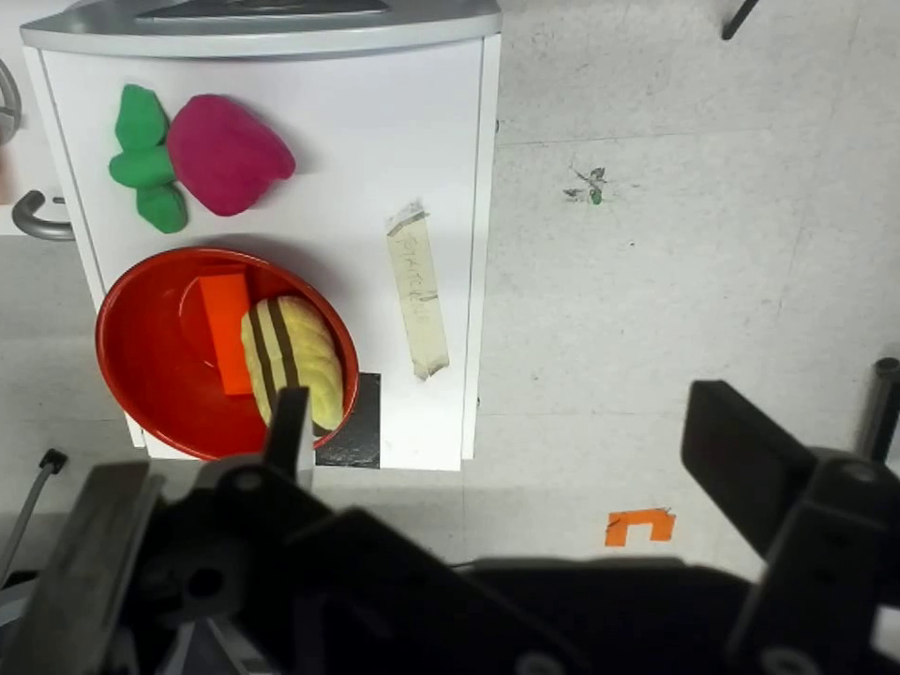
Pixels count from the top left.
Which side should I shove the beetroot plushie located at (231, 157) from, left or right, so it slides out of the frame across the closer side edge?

right

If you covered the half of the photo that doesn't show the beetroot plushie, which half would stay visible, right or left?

left

